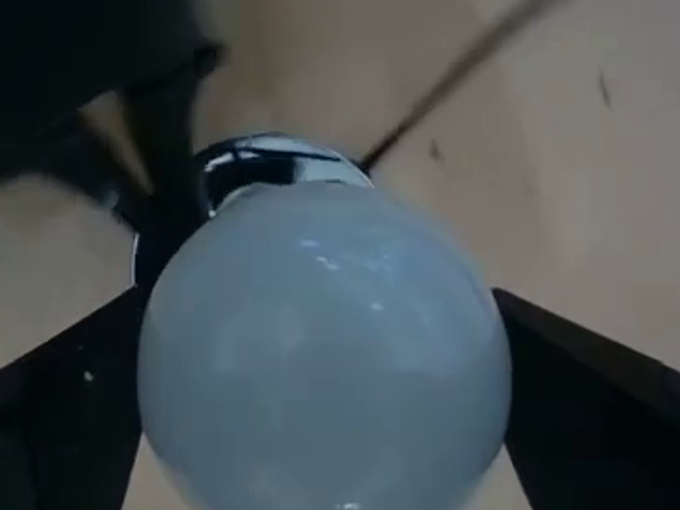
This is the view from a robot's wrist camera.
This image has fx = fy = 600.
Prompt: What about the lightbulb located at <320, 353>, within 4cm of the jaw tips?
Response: Yes.

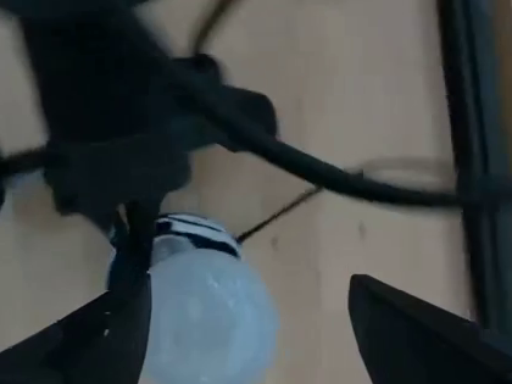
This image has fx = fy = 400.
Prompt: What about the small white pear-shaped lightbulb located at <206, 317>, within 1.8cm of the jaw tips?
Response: No.

